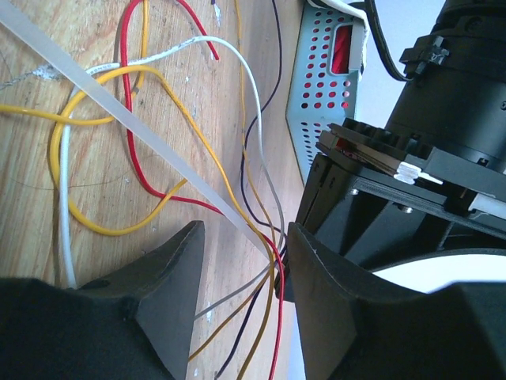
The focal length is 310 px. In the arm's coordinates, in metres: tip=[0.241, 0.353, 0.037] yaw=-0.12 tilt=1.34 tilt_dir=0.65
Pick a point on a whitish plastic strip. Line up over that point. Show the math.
Whitish plastic strip: at (13, 17)
Going straight down, the gripper lands at: (182, 224)
Gap right in the picture ≈ -0.080 m
Gap up in the picture ≈ 0.069 m
Picture right, in the arm's axes = (cos(yaw), sin(yaw)) = (cos(-0.12), sin(-0.12)) = (0.993, -0.120)
Picture up, in the arm's axes = (-sin(yaw), cos(yaw)) = (0.120, 0.993)
Move = gap right × picture right + gap up × picture up = -0.080 × (0.993, -0.120) + 0.069 × (0.120, 0.993) = (-0.071, 0.078) m
Target = tip + move = (0.241, 0.353) + (-0.071, 0.078) = (0.170, 0.431) m
Distance to move = √((-0.071)² + 0.078²) = 0.105 m
Lined up before the move (within 0.02 m)? 0.105 ≥ 0.02, so no
